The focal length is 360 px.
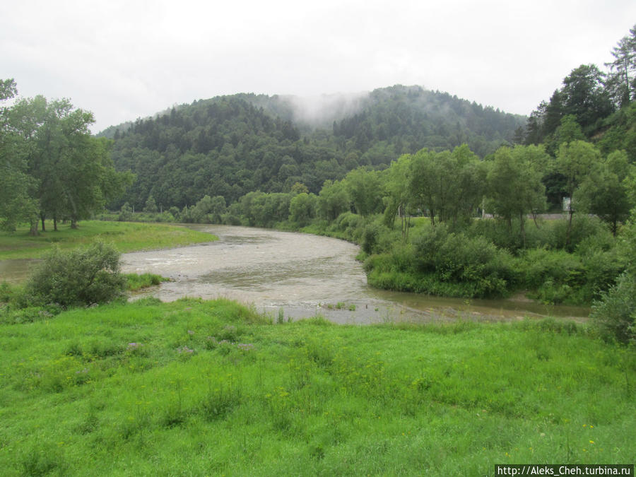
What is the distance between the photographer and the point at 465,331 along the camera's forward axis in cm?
1595

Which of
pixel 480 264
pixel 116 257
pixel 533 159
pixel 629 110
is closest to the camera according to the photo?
pixel 116 257

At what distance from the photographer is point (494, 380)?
9.84 metres

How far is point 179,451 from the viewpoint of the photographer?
6605 mm

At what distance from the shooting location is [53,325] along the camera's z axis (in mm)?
14039

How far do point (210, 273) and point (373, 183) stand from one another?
45.8m

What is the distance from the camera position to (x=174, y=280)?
30.8 meters

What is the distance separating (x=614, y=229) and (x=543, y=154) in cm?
899

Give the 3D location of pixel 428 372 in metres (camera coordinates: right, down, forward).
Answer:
(3.22, 3.88, 10.45)

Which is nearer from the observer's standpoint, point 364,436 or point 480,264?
point 364,436

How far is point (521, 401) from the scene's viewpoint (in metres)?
8.56

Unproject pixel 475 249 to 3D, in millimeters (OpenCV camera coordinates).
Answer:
(12386, 887, 28172)

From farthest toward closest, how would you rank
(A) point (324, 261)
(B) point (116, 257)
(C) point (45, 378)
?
(A) point (324, 261) > (B) point (116, 257) > (C) point (45, 378)

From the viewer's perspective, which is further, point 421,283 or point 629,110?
point 629,110

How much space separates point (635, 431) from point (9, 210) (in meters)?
52.6

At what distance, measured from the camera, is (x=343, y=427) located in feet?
23.8

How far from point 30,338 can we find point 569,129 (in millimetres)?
74010

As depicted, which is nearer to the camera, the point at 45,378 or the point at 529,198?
the point at 45,378

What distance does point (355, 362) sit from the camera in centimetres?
1121

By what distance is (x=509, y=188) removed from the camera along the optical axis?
104 feet

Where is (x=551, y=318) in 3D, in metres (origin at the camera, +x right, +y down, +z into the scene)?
(10.38, 3.55, 15.97)

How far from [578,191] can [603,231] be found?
4.20m

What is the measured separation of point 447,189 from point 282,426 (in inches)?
1274
